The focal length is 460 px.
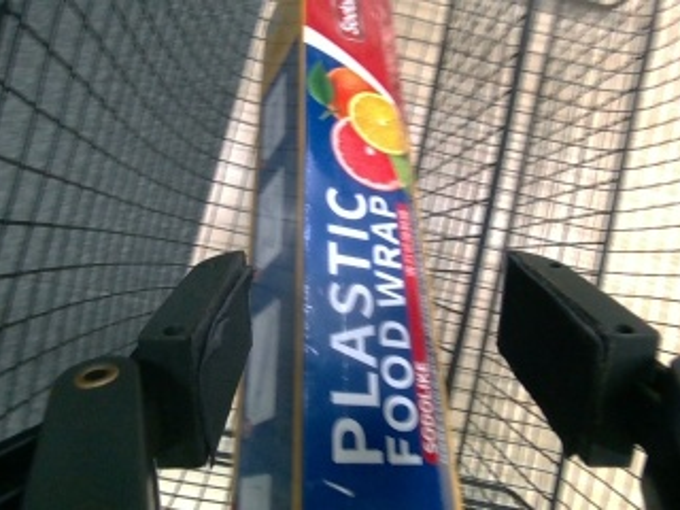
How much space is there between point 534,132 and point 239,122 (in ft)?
0.679

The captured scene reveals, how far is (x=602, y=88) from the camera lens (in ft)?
1.092

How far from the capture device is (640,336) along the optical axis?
0.069m

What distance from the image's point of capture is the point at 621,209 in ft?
1.095

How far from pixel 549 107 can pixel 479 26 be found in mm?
75

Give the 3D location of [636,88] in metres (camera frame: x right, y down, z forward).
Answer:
(0.213, -0.120, 0.335)

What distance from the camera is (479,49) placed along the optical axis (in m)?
0.324

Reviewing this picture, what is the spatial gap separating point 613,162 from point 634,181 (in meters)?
0.021

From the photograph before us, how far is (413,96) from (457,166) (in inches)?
2.27

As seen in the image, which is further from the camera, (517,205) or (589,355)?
(517,205)

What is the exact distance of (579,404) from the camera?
0.246ft

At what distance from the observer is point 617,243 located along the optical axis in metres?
0.334

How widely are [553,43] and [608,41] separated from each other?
0.139 ft

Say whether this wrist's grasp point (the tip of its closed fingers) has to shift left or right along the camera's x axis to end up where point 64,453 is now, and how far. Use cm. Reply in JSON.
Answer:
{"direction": "left", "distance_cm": 3.8}

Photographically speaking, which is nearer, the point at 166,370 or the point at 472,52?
the point at 166,370

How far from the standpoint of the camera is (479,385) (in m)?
0.324

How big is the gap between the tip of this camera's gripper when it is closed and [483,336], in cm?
23.6

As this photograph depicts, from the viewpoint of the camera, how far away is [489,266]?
0.327m

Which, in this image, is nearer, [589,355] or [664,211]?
[589,355]

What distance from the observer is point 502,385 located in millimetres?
328

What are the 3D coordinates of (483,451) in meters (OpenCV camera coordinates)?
(0.101, 0.139, 0.326)

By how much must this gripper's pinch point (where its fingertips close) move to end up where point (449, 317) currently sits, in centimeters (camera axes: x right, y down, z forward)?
(6.9, 3.6, 20.8)

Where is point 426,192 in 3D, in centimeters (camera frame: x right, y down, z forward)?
(5.9, -4.3, 32.1)

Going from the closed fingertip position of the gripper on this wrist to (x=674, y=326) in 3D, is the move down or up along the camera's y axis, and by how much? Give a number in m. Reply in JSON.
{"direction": "down", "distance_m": 0.044}
